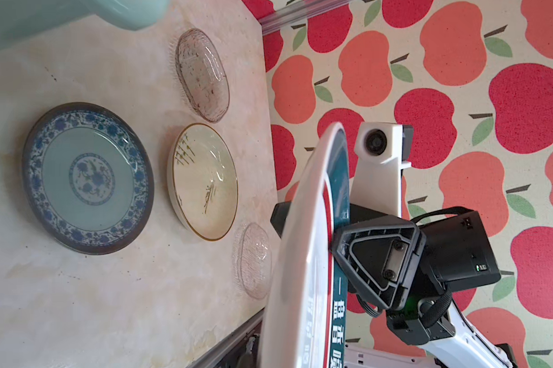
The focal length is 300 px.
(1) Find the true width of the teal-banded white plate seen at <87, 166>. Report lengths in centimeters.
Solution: 14.1 centimeters
